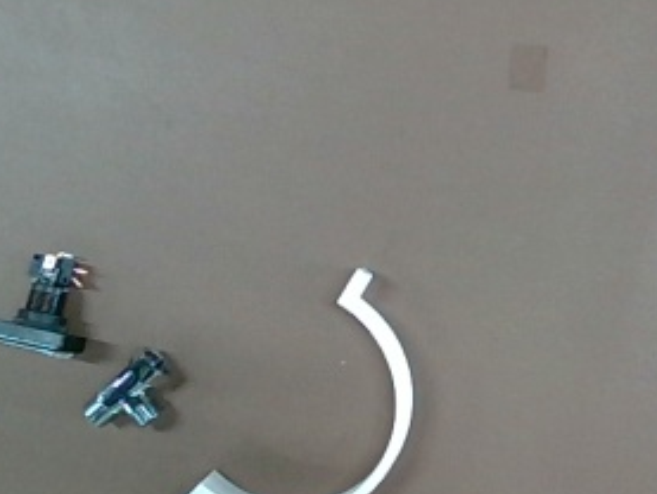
Depth of the spot at pixel x=333, y=407 from the viewer, in centimetres? Return JSON.
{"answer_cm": 60.4}
Estimate the distance from the camera to the spot at pixel x=477, y=307. Give it in centimetres. Return JSON.
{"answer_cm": 58.3}
What's the camera's distance to the spot at pixel x=214, y=385, in centimetres? Return JSON.
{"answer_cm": 62.1}
How far away from the viewer does the spot at pixel x=328, y=409 sit, in centimetres? Return JSON.
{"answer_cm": 60.5}
What's the distance to the spot at pixel x=41, y=141 from the camera position, in centimetres? Return JSON.
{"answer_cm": 64.2}
